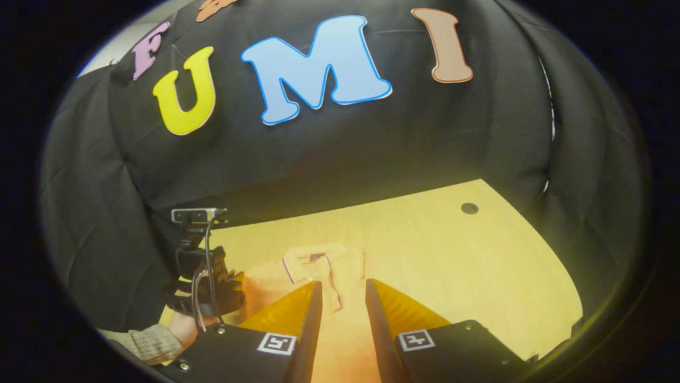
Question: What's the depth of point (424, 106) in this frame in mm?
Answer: Approximately 507 mm

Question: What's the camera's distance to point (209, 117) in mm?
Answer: Approximately 517 mm

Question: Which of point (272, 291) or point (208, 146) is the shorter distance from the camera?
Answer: Point (272, 291)

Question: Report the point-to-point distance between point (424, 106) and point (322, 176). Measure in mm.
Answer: Approximately 399 mm

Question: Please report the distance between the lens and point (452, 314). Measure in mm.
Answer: Approximately 281 mm

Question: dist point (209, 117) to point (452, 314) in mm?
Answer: Approximately 882 mm

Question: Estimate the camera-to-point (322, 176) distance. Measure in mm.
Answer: Approximately 640 mm

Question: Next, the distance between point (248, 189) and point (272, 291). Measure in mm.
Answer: Approximately 403 mm

